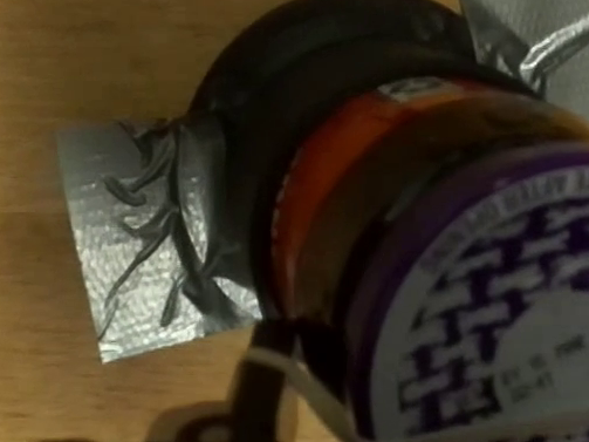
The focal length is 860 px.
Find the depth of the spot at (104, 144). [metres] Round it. The spot at (104, 144) sits about 0.24 metres away.
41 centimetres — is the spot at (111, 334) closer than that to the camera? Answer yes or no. yes
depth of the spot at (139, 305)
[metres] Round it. 0.25 metres.
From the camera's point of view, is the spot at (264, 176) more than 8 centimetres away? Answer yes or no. yes
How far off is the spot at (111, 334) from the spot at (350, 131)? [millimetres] About 119 millimetres.
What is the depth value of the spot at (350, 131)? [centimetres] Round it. 17 centimetres, roughly.
